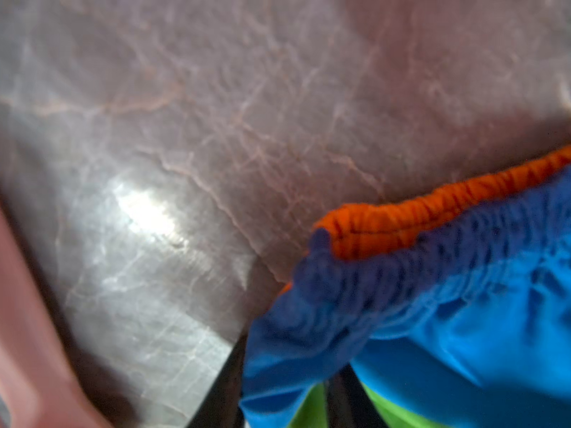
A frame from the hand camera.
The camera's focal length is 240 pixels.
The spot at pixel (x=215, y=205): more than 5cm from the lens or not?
yes
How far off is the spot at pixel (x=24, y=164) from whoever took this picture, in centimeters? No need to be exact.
around 6cm
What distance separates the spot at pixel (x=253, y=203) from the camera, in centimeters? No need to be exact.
around 7cm
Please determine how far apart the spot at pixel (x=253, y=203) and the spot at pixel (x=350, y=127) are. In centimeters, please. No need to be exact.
around 4cm
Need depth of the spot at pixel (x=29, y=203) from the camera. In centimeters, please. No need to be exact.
around 7cm
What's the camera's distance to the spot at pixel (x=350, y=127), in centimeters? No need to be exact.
around 7cm
